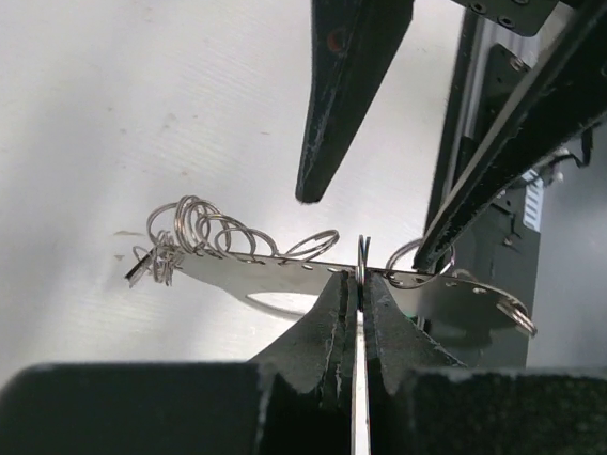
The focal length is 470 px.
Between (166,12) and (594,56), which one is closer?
(594,56)

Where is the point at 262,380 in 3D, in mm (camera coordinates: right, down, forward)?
(-3, 11, 34)

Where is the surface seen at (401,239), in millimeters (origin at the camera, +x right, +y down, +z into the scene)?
(89, 11, 413)

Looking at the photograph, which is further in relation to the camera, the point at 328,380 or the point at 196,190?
the point at 196,190

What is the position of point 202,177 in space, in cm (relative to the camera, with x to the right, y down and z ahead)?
(-7.2, -3.6, 34.9)

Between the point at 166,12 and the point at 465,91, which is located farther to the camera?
the point at 465,91

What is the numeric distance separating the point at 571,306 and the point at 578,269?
49 mm

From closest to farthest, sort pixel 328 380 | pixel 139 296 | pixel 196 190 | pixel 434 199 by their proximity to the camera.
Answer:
pixel 328 380
pixel 139 296
pixel 196 190
pixel 434 199

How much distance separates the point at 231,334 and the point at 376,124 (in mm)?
226

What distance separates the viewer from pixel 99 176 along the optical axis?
1.055ft

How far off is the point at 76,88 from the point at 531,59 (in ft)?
1.625

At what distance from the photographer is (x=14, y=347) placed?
287mm

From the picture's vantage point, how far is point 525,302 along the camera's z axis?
0.464 metres

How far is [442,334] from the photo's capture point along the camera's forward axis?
41.2cm

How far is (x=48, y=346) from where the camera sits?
0.293 metres

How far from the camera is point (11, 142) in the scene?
0.305 m

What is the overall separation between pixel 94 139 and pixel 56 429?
0.323 meters

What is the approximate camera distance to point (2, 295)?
0.289 meters

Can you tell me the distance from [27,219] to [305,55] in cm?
24.5

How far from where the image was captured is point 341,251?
15.19 inches

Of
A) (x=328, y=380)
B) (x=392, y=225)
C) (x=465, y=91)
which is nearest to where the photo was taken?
(x=328, y=380)

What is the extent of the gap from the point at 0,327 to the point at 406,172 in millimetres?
323

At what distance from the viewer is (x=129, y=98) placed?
0.338m
